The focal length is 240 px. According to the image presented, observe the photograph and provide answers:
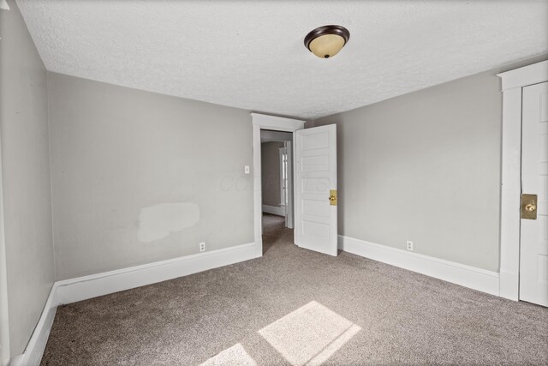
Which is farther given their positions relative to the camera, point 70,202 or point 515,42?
point 70,202

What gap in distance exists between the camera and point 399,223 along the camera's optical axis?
3320 mm

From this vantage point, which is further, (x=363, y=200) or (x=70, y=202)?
(x=363, y=200)

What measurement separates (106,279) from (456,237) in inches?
158

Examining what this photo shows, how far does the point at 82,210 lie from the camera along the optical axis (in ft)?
8.34

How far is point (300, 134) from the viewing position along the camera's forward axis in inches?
167

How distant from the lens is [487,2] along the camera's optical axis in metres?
1.49

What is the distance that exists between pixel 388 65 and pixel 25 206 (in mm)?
3108

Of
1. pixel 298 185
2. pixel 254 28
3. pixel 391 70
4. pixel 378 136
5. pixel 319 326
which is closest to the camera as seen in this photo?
pixel 254 28

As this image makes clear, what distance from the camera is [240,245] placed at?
3688 millimetres

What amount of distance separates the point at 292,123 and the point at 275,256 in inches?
90.2

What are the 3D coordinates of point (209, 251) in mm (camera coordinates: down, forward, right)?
(973, 3393, -918)

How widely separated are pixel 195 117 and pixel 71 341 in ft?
8.54

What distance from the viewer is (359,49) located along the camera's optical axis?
6.50 ft

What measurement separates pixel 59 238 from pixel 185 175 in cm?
143

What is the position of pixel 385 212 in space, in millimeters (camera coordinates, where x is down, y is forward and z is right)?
(425, 3486, 1631)

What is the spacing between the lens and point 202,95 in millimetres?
3080

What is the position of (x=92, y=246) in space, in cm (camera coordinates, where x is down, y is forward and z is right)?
(69, 259, -198)

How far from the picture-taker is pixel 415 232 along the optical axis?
3146mm

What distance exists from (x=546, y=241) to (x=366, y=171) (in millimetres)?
1992

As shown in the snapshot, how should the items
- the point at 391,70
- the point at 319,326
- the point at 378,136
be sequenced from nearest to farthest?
the point at 319,326 → the point at 391,70 → the point at 378,136

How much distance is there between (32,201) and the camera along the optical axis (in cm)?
173
